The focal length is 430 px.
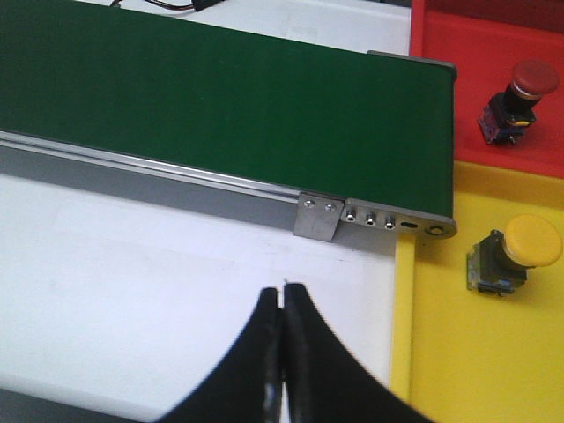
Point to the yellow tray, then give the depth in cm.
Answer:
(476, 353), 32.8 cm

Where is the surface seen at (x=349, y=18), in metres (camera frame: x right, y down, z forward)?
(0.082, -0.214, 0.512)

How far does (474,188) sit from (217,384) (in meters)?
0.376

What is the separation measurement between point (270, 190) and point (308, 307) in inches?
8.79

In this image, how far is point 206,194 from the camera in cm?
38.9

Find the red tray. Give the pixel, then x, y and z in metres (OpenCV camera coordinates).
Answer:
(449, 53), at (0.192, -0.166, 0.491)

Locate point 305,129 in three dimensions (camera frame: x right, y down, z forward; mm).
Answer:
(21, -56, 341)

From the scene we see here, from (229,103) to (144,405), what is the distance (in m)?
0.231

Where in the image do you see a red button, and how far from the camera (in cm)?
(520, 92), 37.5 cm

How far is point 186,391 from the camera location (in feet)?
1.011

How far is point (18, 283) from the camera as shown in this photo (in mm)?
341

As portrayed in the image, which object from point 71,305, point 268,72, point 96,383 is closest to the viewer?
point 96,383

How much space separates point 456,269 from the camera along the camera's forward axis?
0.362 m

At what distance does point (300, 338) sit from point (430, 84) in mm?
336

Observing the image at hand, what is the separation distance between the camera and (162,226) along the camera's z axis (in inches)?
14.61

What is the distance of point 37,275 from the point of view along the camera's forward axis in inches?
13.59

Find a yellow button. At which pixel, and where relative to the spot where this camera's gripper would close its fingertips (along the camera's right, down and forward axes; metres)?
(515, 252), offset (0.155, 0.002, 0.175)

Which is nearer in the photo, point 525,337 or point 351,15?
point 525,337

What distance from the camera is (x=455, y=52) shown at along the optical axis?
0.492 metres

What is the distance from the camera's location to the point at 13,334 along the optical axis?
1.057 feet

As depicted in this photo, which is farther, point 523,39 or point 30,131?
point 523,39
